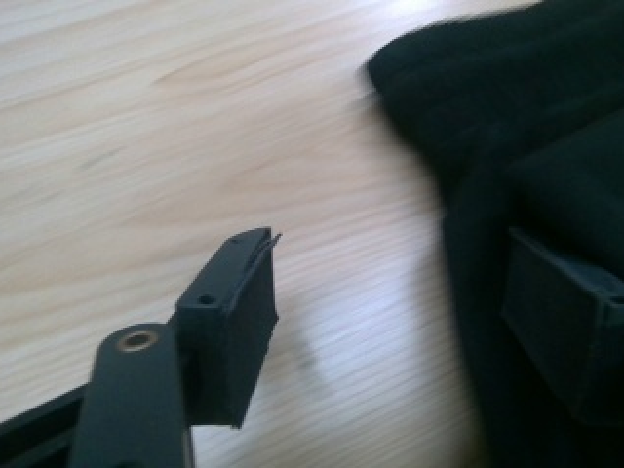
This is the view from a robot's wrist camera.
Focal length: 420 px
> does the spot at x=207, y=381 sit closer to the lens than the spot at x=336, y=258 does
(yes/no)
yes
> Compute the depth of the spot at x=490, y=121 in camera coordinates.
130 mm
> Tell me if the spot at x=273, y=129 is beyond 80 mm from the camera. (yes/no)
yes
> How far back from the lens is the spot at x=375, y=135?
150 mm
